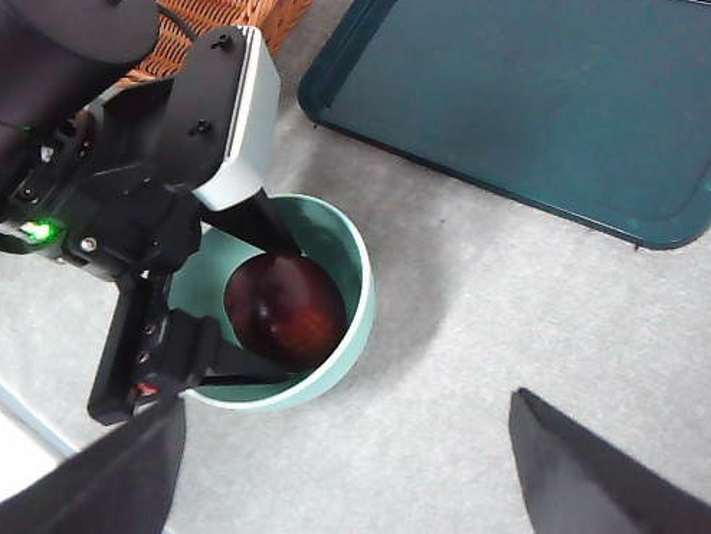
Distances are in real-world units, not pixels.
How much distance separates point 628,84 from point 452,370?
190mm

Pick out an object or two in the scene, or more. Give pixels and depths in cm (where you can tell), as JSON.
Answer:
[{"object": "teal bowl", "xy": [363, 290]}, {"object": "dark teal tray", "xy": [564, 85], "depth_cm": 38.1}, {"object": "dark maroon plum", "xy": [285, 308], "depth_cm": 31.2}]

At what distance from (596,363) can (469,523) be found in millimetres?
98

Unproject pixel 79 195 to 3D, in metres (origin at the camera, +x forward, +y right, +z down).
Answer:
(0.231, -0.098, -0.026)

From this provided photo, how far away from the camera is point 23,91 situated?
0.586 ft

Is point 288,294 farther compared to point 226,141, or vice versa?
point 288,294

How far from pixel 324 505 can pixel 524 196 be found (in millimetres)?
197

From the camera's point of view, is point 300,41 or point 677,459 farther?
point 300,41

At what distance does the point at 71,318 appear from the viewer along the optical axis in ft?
1.434

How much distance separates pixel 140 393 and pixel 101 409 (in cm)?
1.5

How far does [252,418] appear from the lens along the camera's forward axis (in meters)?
0.368

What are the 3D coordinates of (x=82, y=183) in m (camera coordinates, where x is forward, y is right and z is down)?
(0.228, -0.096, -0.030)

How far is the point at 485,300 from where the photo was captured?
35.1cm

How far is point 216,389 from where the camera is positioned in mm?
315

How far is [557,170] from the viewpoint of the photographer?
362 mm

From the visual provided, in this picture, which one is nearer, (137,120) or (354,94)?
(137,120)

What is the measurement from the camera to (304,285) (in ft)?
1.043

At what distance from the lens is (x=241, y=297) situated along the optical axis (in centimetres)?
32.1
